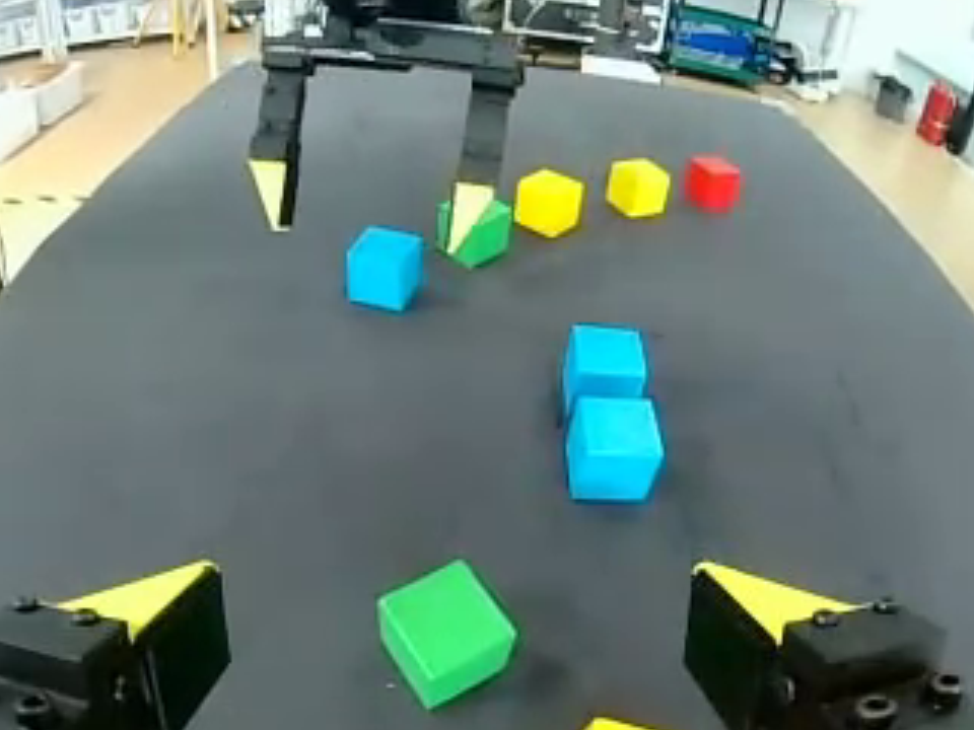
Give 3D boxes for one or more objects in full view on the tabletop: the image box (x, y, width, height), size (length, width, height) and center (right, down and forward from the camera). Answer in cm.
1. green cube: [377, 560, 140, 149], [3.2, 3.2, 3.1], [-1.3, 8.5, 18.3] cm
2. blue cube: [566, 395, 98, 107], [3.3, 3.0, 2.9], [4.7, 3.5, 24.8] cm

